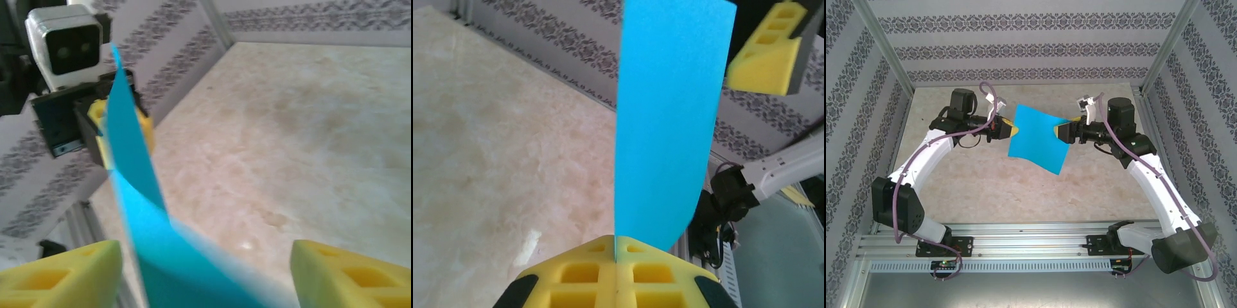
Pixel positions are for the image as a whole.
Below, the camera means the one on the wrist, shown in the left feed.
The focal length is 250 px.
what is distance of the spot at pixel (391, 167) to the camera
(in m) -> 0.376 metres
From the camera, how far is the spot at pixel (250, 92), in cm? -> 65.6 centimetres
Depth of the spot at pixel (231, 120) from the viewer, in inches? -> 24.7 inches
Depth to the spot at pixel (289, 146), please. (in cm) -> 49.4 centimetres
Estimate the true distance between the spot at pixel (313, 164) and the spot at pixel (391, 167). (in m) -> 0.112 metres
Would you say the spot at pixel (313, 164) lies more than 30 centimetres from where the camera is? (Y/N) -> Y
